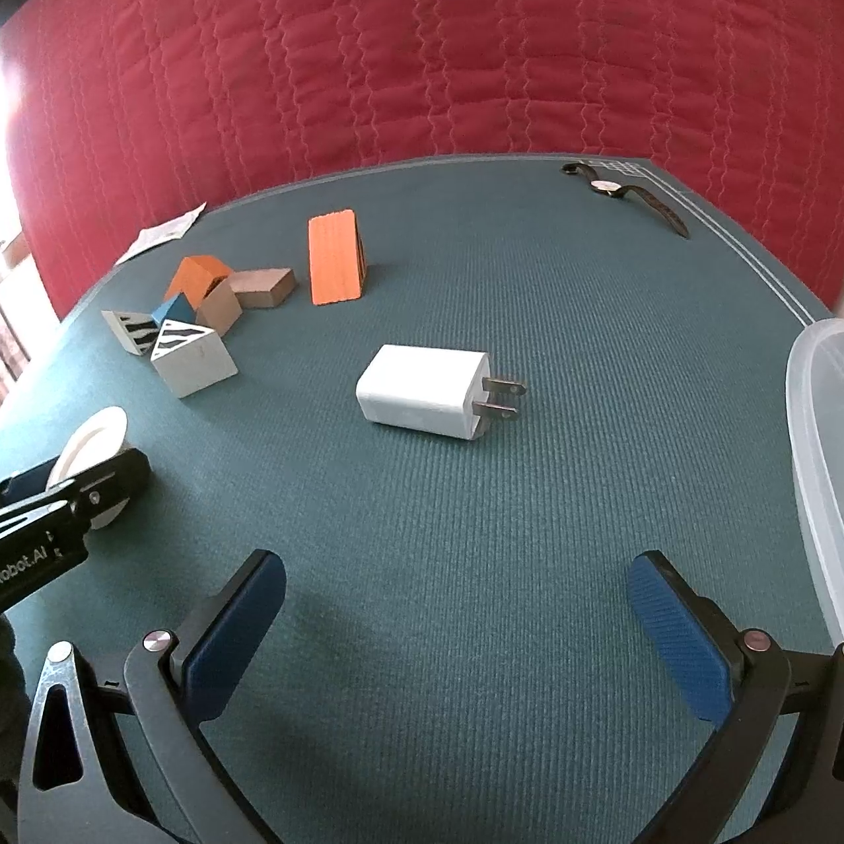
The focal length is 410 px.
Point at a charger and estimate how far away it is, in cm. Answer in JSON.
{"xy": [423, 393], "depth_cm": 13.4}
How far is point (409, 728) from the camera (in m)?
0.088
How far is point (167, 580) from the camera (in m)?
0.119
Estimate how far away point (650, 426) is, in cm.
14.5
